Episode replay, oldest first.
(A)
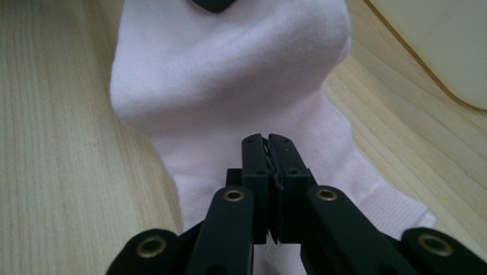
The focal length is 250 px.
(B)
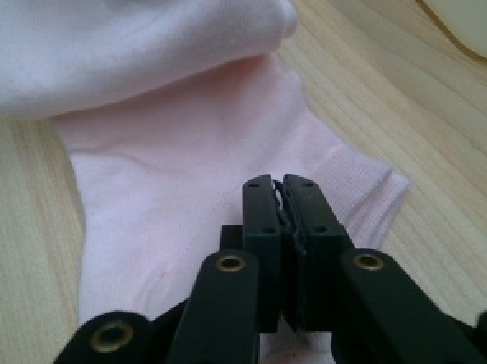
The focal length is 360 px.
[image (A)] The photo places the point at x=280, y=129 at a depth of 4 inches.
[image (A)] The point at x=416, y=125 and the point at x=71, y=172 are 7 inches apart.
